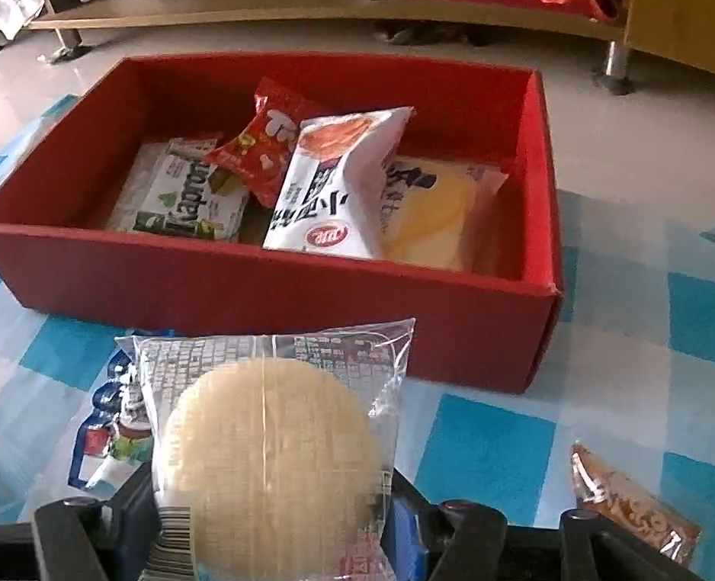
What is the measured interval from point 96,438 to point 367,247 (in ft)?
0.495

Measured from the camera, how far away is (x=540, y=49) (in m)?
0.933

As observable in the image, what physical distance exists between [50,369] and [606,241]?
1.047ft

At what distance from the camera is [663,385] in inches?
9.76

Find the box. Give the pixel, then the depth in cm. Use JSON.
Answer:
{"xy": [261, 287], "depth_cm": 23.0}

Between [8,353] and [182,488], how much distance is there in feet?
0.766

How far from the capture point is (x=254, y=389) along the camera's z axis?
0.396 feet

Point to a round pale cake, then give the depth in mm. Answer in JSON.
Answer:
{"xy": [264, 485], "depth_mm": 110}

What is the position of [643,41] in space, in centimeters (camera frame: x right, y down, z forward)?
(42.5, -36.2, 69.3)

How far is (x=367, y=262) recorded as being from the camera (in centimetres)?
21.1

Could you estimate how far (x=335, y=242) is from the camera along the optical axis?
0.250m

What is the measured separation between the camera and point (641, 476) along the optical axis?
0.726ft

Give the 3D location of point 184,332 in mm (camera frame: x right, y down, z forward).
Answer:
(-86, 21, 273)

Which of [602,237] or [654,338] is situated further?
[602,237]

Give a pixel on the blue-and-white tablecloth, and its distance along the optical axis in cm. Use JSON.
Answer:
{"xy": [489, 454], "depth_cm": 23.4}

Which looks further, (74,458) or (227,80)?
(227,80)

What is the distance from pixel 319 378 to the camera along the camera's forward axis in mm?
124

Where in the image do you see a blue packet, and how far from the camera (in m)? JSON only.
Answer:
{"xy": [108, 424], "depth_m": 0.236}

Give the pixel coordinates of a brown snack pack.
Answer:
(634, 515)

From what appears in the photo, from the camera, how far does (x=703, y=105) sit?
83.3 cm

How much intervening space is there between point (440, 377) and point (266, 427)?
0.149m

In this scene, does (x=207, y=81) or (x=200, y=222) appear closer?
(x=200, y=222)
